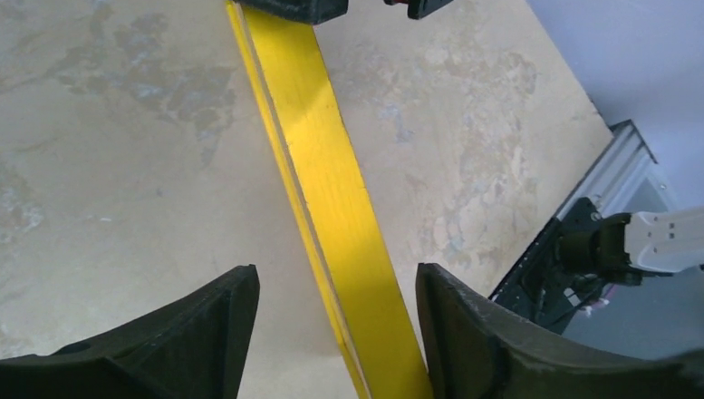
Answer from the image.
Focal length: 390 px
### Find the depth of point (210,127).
Approx. 42.7 cm.

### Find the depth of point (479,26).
Approx. 59.6 cm.

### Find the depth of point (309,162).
Approx. 12.7 cm.

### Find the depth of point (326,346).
Approx. 44.1 cm.

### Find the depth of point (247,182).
Approx. 43.4 cm.

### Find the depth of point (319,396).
Approx. 43.0 cm.

